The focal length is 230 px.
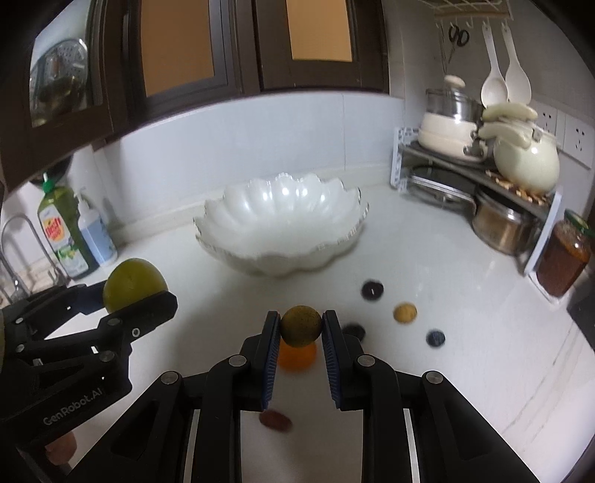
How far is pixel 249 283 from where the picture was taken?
1.066 feet

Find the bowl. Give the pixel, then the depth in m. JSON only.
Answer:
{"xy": [282, 226], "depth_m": 0.427}

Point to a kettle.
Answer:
(520,159)

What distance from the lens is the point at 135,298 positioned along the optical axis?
107mm

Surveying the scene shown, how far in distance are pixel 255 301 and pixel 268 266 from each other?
55 millimetres

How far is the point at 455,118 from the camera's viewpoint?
0.320 metres

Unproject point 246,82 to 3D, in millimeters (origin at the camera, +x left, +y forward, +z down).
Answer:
(124, 407, -399)

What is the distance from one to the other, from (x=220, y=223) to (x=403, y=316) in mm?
341

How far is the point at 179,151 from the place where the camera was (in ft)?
1.321

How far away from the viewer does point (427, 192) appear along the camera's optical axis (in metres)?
0.542

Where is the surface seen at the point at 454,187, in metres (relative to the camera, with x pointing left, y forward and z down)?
(-0.329, 0.395, -0.144)

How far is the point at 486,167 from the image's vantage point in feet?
1.069

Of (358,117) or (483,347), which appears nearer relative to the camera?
(483,347)

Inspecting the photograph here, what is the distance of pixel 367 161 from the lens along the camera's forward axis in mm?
548

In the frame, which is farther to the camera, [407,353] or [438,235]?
[438,235]

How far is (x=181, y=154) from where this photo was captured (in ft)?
1.340

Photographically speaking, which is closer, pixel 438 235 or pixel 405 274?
pixel 405 274

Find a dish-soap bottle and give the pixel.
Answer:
(63, 230)

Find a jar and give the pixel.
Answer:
[563, 256]

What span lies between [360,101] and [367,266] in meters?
0.400

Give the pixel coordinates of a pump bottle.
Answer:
(94, 230)

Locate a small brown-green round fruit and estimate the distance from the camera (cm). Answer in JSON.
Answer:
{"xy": [300, 326], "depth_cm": 10.9}

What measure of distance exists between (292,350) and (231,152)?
41.9 centimetres
